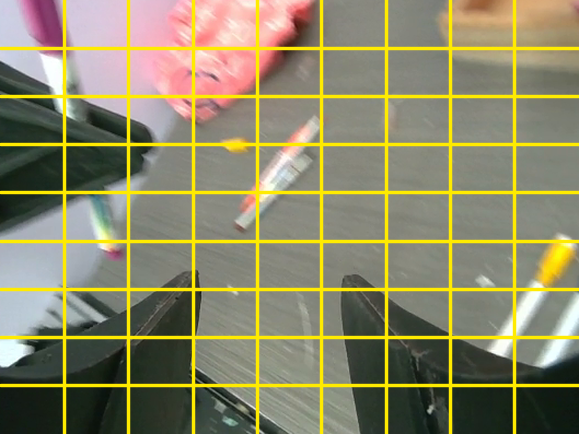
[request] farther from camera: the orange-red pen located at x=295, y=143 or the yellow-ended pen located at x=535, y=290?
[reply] the orange-red pen
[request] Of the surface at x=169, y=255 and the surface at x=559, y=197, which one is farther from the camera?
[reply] the surface at x=169, y=255
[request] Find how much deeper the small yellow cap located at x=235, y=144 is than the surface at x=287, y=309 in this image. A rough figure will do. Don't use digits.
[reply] sixteen centimetres
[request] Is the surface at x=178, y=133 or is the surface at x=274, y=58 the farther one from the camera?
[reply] the surface at x=178, y=133
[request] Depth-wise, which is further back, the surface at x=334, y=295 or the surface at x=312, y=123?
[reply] the surface at x=312, y=123
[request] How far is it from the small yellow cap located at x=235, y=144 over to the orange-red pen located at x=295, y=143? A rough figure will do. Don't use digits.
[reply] ten centimetres
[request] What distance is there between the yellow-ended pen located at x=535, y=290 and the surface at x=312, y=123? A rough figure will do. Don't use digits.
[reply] thirty-three centimetres
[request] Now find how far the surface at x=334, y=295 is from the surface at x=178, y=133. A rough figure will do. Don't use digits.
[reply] forty-five centimetres
